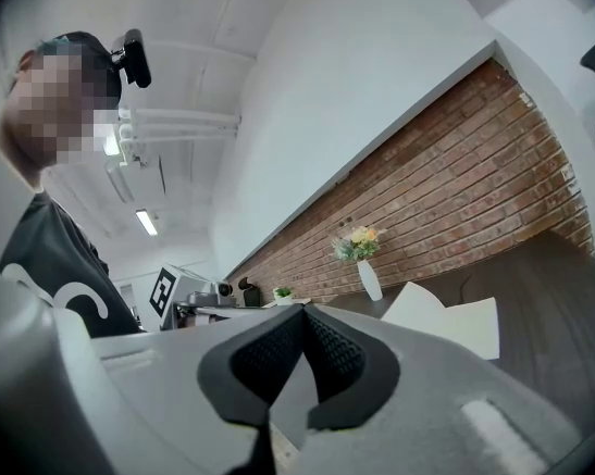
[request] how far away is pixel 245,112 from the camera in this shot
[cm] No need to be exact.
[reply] 146 cm
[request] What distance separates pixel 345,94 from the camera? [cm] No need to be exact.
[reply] 62 cm
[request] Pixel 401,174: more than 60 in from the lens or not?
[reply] no
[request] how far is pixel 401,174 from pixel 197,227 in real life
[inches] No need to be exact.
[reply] 197 in
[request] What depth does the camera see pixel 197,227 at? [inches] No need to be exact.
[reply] 171 in
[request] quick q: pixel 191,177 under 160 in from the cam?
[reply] yes
